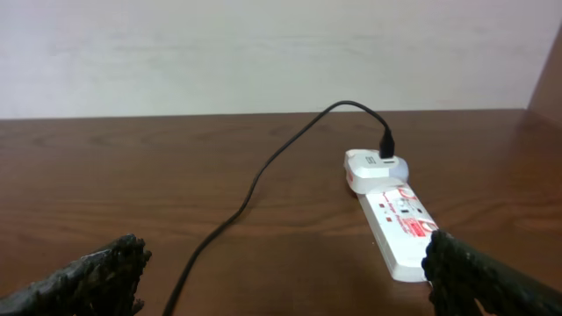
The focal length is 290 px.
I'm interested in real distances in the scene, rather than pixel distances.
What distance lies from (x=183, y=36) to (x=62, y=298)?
55.6cm

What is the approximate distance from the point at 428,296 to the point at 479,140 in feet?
1.240

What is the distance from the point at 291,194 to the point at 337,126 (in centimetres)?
22.5

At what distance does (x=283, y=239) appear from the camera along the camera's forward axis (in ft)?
1.037

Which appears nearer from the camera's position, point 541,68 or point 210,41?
point 210,41

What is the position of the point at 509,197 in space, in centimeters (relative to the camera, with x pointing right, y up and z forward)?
(30.6, -5.5, 37.3)

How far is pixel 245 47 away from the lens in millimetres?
552

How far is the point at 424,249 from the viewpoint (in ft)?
0.879

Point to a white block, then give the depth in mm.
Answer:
(377, 165), 338 mm

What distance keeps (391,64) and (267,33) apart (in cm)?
25.9

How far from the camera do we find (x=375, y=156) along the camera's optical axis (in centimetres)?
35.0

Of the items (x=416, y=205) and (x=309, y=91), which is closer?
(x=416, y=205)

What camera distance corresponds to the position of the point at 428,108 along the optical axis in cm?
63.3

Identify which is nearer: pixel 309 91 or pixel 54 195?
pixel 54 195

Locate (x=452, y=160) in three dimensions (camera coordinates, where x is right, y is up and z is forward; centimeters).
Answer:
(28.0, -0.6, 45.4)

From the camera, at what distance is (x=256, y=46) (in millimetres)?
551

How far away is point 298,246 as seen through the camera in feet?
1.011

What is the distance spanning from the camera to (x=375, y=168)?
1.095 ft
